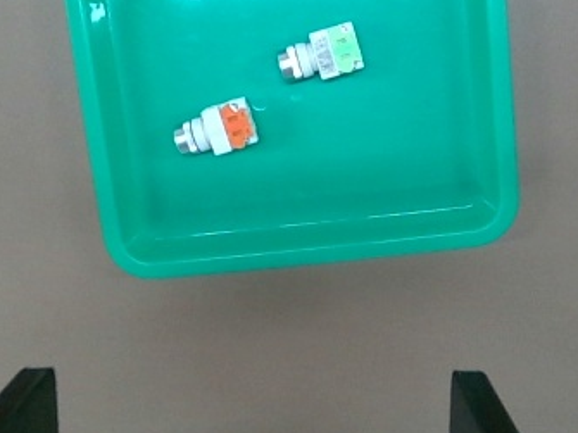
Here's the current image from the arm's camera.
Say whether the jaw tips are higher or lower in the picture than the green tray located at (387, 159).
lower
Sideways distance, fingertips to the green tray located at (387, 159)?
8.2 centimetres to the right
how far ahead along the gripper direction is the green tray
about 38.7 centimetres
